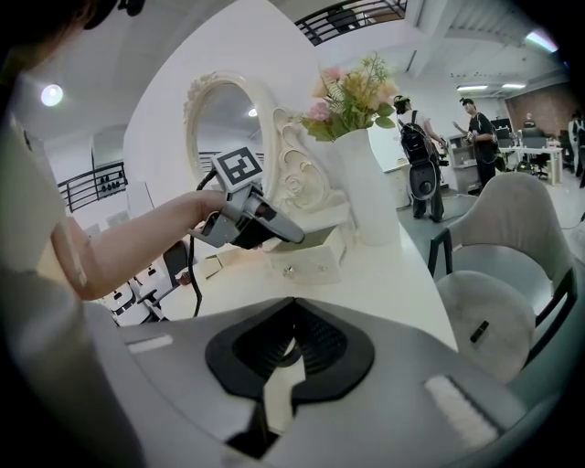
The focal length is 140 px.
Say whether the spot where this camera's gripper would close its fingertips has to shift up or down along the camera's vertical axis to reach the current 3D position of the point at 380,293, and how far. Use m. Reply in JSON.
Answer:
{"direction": "down", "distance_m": 0.035}

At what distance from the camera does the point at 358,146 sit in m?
0.227

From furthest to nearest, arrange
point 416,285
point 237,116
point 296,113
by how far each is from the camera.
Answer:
1. point 237,116
2. point 296,113
3. point 416,285

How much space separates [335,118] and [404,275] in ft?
1.011

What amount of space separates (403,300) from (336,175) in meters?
0.336

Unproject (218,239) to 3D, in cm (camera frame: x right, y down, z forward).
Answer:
(-11.5, 1.3, 19.4)

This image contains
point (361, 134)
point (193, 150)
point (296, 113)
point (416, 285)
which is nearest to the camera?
point (416, 285)

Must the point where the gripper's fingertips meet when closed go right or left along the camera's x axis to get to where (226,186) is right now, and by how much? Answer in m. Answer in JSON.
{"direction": "left", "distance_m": 0.088}

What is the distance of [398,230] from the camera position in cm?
26.0

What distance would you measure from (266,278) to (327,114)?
0.399m

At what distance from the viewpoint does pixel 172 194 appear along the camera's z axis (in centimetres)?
70.9

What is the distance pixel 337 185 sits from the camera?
37.3 centimetres

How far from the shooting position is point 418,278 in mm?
153

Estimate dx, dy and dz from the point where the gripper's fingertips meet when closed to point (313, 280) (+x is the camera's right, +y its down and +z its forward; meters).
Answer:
(0.042, 0.036, 0.136)

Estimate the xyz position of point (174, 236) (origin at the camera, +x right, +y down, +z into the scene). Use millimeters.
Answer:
(-183, 8, 170)

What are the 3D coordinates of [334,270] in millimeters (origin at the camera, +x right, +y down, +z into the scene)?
(65, 65, 221)

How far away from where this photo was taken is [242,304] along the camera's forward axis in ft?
0.897

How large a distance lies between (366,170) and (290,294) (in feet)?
0.926

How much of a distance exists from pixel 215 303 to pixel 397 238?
47.8 centimetres

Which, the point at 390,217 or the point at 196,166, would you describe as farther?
the point at 196,166

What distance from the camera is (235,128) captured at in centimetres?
399.9

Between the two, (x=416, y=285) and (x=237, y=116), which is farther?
(x=237, y=116)

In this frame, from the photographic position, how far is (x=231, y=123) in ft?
12.661

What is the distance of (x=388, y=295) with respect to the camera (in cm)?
15.6

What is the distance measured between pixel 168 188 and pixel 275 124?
2.843 ft

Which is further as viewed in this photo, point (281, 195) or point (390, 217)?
point (281, 195)

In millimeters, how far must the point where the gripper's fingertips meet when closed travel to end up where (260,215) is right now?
137
